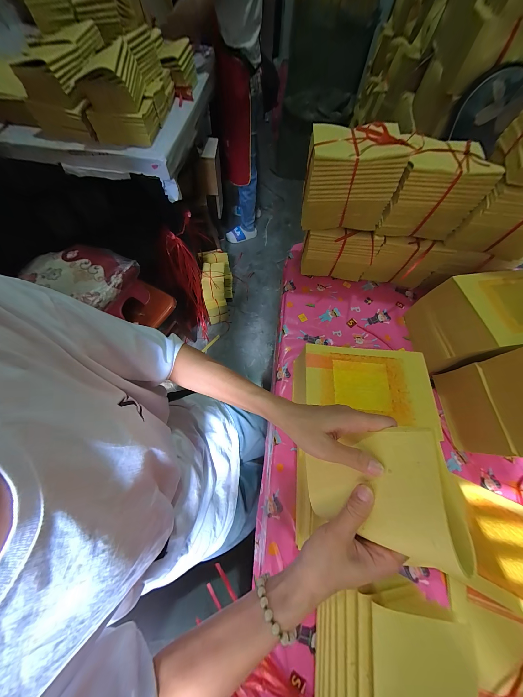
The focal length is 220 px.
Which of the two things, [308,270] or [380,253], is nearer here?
[380,253]

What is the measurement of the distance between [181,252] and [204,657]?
3.616 feet

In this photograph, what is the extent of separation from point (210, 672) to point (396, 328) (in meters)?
0.638

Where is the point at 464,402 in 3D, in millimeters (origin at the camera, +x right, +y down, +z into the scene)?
(445, 118, 485)

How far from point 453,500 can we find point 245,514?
0.472 meters

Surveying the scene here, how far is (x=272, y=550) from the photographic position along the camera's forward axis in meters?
0.368

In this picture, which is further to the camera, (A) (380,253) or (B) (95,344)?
(A) (380,253)

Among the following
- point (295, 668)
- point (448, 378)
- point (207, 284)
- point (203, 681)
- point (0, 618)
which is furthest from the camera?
point (207, 284)

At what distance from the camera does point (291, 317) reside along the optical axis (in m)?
0.557

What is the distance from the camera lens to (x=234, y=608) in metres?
0.253

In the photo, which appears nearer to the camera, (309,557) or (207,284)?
(309,557)

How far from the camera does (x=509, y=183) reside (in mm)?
377

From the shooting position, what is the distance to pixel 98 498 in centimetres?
19.6

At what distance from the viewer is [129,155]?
678mm

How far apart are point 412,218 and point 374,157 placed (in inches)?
5.98

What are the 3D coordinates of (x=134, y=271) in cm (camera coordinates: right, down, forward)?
(-47.2, -28.4, 81.8)

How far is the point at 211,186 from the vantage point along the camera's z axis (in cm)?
115.7

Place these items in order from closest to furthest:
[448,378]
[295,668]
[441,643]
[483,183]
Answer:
[441,643]
[295,668]
[483,183]
[448,378]

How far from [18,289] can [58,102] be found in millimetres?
872

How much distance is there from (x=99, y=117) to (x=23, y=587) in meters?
1.049

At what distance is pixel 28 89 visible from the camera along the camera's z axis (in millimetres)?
618

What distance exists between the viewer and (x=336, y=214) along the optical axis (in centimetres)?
45.7

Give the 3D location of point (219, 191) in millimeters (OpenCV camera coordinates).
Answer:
(-228, -850, 1193)
